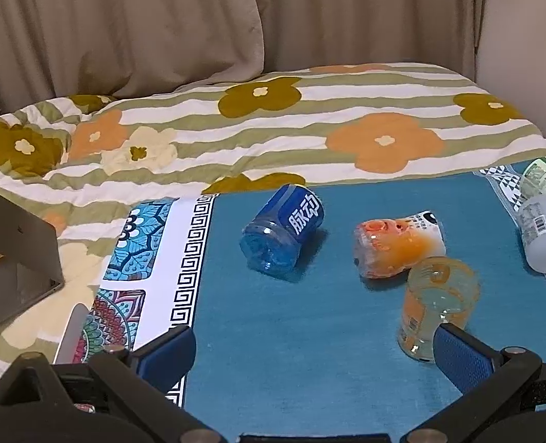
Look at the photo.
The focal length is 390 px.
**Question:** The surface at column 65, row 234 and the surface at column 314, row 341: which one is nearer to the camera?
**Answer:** The surface at column 314, row 341.

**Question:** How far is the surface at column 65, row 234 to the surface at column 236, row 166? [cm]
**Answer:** Around 46.7 cm.

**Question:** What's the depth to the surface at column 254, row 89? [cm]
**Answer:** Around 120.9 cm.

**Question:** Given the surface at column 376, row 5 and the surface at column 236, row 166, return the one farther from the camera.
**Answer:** The surface at column 376, row 5.

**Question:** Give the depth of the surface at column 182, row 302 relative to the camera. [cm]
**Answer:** Around 40.1 cm.

